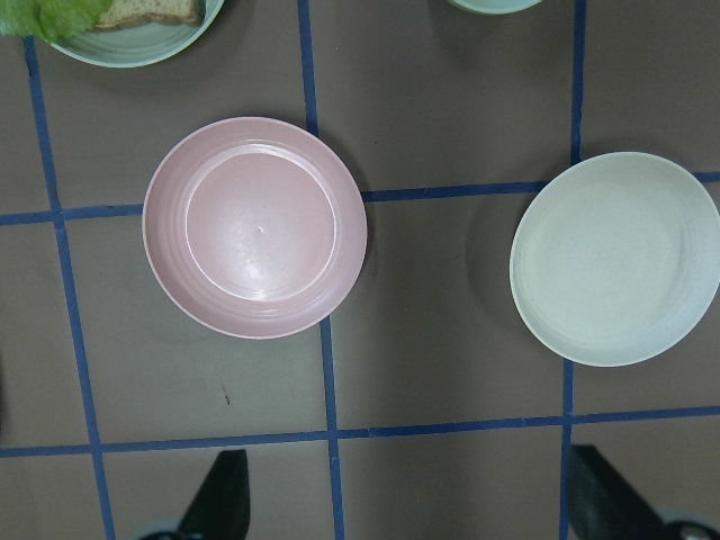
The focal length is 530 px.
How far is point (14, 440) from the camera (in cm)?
54.3
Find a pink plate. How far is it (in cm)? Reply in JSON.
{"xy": [255, 225], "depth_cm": 49.7}
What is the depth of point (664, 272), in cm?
50.5
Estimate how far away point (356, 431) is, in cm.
54.6
